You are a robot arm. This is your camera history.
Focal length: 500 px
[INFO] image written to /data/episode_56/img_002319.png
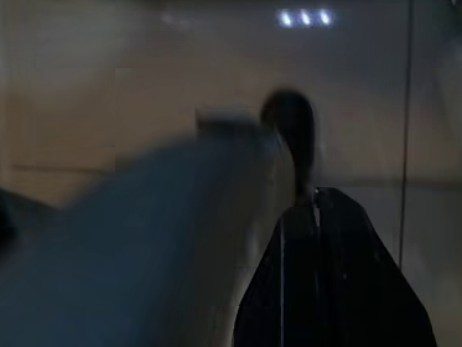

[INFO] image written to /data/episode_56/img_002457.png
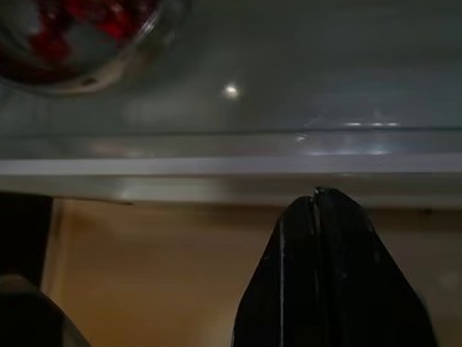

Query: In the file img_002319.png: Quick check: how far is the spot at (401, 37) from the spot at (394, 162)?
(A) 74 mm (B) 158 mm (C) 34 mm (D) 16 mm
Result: (B) 158 mm
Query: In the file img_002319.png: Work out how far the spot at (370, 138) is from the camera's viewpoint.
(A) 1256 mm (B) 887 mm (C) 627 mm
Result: (C) 627 mm
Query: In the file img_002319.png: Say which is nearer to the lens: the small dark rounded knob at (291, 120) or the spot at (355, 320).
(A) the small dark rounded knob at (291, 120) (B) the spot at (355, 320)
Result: (B) the spot at (355, 320)
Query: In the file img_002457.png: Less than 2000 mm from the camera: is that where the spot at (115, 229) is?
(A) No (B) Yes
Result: (B) Yes
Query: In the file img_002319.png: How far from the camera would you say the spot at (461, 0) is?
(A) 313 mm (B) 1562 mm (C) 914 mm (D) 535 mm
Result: (D) 535 mm
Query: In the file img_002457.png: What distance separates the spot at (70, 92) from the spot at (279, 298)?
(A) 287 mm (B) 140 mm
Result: (A) 287 mm
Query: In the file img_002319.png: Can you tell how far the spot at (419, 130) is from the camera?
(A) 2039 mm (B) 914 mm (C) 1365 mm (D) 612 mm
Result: (D) 612 mm
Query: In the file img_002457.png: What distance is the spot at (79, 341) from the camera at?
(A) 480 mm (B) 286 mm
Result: (A) 480 mm
